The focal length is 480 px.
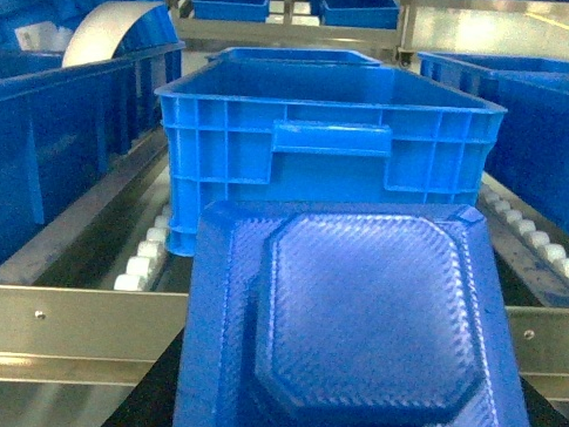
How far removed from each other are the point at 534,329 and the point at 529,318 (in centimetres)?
1.3

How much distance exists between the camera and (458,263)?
6.5 cm

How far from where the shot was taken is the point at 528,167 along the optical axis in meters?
0.675

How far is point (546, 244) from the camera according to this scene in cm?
55.7

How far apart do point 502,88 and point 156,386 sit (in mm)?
814

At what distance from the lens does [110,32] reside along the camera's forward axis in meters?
0.729

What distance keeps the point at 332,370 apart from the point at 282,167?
38.2 centimetres

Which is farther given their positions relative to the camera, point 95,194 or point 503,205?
point 503,205

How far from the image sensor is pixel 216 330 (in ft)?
0.210

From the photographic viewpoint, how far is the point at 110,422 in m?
0.066

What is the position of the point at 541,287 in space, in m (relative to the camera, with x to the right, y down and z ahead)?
(0.232, 0.067, 0.423)

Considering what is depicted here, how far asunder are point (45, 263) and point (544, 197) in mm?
602

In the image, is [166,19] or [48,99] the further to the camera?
[166,19]

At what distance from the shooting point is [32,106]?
47.6 centimetres

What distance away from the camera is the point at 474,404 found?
2.39 inches

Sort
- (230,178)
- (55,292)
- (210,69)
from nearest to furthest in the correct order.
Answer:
1. (55,292)
2. (230,178)
3. (210,69)

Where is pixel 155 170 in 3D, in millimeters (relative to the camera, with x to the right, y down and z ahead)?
(-209, -70, 776)
